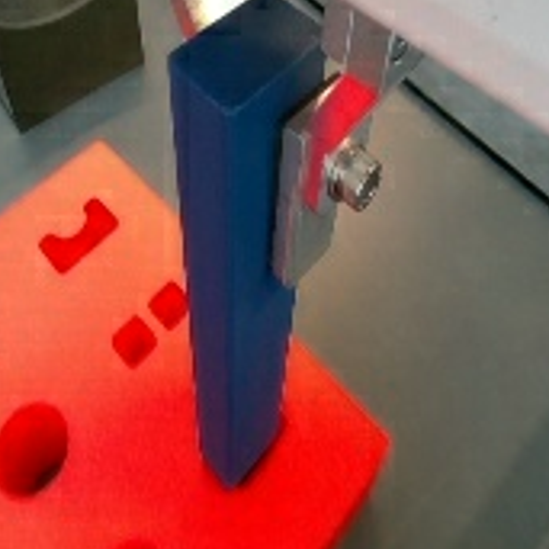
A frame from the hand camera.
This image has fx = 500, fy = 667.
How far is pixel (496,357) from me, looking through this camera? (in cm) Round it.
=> 32 cm.
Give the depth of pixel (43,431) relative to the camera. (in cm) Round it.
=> 24 cm.
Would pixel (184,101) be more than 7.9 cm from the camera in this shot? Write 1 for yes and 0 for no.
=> 1
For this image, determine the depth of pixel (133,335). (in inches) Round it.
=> 10 in.
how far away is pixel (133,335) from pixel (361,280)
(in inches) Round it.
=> 6 in.
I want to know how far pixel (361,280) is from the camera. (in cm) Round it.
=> 34 cm.
